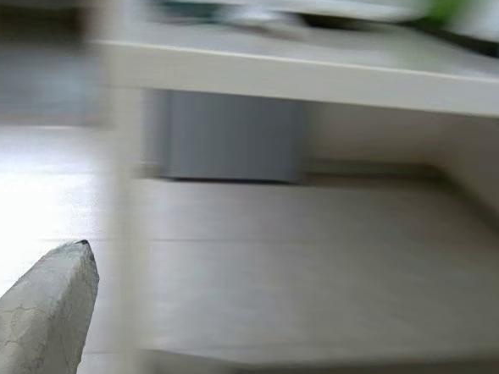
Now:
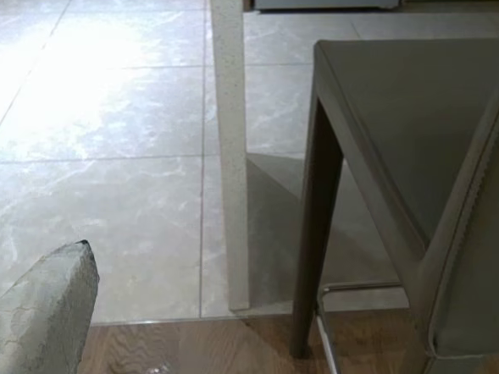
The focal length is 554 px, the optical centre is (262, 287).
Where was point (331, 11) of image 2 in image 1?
[236, 182]
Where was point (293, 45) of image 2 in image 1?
[200, 218]
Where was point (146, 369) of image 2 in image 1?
out of view
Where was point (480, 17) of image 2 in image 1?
[373, 194]
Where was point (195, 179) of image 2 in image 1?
out of view
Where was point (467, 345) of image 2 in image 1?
out of view
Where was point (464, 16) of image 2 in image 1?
[359, 193]
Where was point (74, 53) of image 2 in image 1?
out of view
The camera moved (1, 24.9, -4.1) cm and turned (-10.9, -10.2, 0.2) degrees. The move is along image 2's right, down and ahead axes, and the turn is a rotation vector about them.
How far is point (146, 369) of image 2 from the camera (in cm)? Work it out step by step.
In image 1: out of view, so can't triangulate
Depth ≈ 98.7 cm
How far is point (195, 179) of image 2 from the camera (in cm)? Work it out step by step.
In image 1: out of view, so can't triangulate
Depth ≈ 141.4 cm
